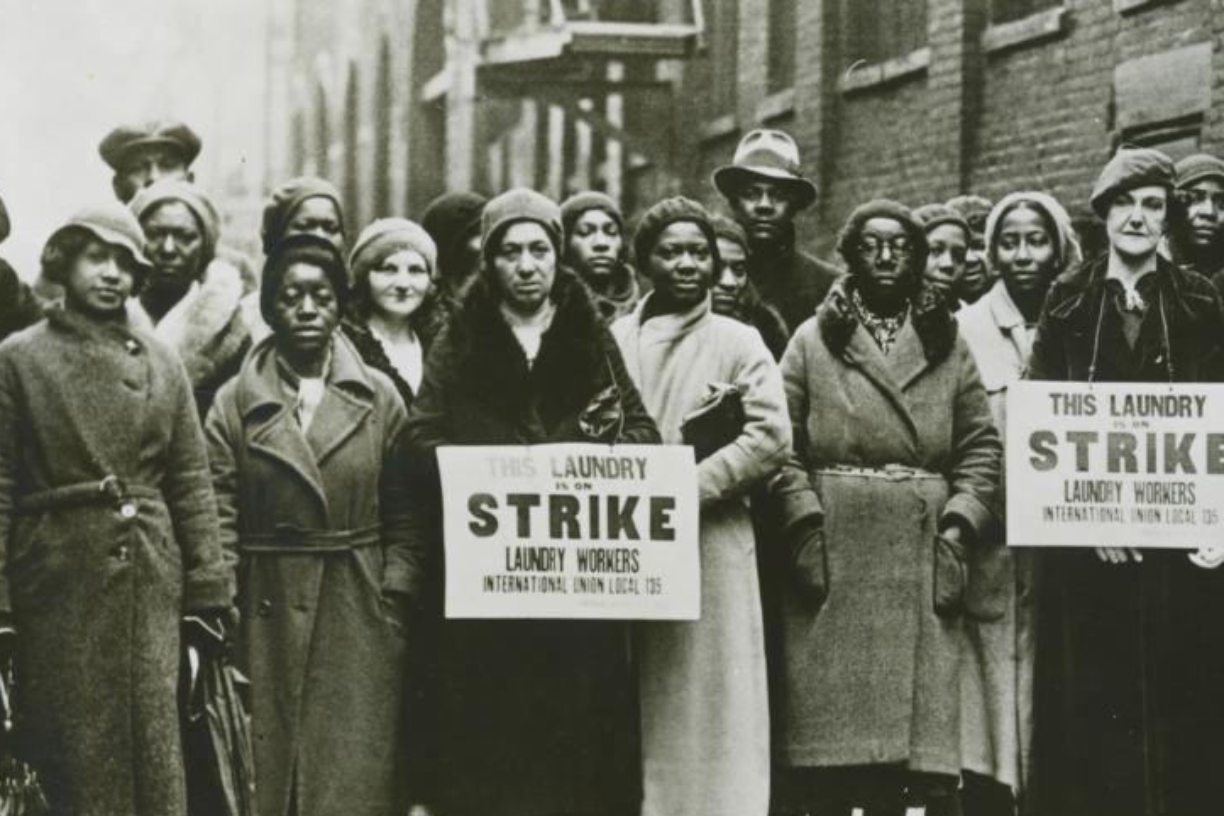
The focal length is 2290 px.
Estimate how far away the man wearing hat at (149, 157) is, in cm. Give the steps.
Endpoints: (109, 169), (200, 138)
Actual size ≈ 32.8 cm
Apparent size = √((200 − 109)² + (169 − 138)²) = 96 px
Depth = focal length × actual size ÷ apparent size = 2290 × 32.8 ÷ 96 = 782.4 cm
